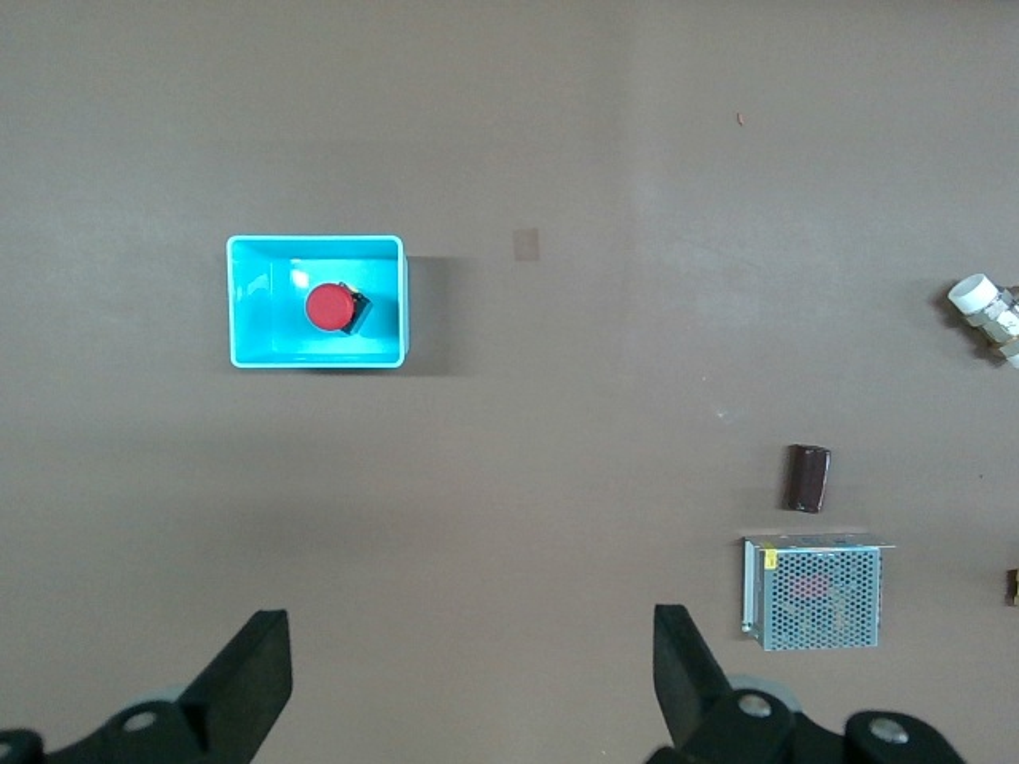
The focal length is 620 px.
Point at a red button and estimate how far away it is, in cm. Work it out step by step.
Position in the image: (330, 301)
Edges: (306, 307), (354, 307)
Apparent span = 354 - 306 = 48 px
Physical span ≈ 3.8 cm
Depth = focal length × physical span / apparent span = 620 × 3.8 / 48 = 49.1 cm
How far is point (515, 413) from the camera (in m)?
0.591
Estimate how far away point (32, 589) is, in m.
0.595
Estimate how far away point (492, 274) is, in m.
0.580
